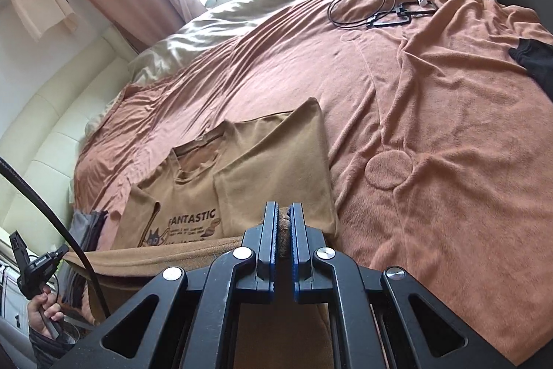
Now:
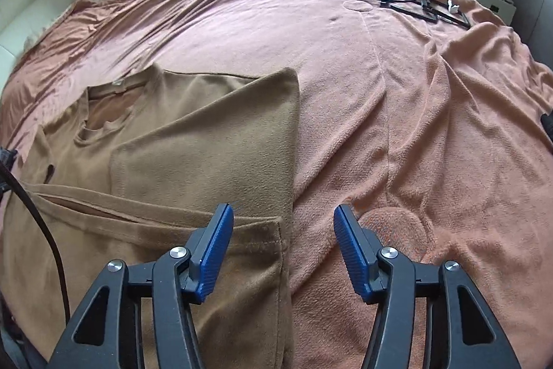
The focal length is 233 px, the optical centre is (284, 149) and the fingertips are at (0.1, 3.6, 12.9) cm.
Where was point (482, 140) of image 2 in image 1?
[448, 93]
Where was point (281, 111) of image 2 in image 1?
[313, 121]
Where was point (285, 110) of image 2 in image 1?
[315, 120]
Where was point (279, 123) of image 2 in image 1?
[313, 128]
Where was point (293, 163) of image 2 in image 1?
[325, 145]
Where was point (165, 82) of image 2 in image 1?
[237, 129]
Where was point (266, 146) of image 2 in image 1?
[309, 143]
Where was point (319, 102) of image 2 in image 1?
[335, 111]
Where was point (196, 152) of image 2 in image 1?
[270, 158]
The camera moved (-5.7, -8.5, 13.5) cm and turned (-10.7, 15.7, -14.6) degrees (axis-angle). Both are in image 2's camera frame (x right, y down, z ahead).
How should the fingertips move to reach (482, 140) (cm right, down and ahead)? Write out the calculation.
Same point in image 1: (448, 93)
Lens distortion: too large to triangulate
Depth ~ 16.8 cm
Right of the camera ~ 19.7 cm
Down from the camera ~ -0.9 cm
Offset = (right, down, depth) - fingertips = (19.7, -0.9, 16.8) - (0.1, 3.6, 12.9) = (19.6, -4.5, 3.9) cm
Between the fingers? no
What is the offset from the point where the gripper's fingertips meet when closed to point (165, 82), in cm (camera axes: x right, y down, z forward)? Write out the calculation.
Same point in image 1: (237, 129)
Lens distortion: too large to triangulate
Depth ~ 24.6 cm
Right of the camera ~ -14.4 cm
Down from the camera ~ -8.2 cm
Offset = (right, down, depth) - fingertips = (-14.4, -8.2, 24.6) - (0.1, 3.6, 12.9) = (-14.5, -11.8, 11.7) cm
Between the fingers? no
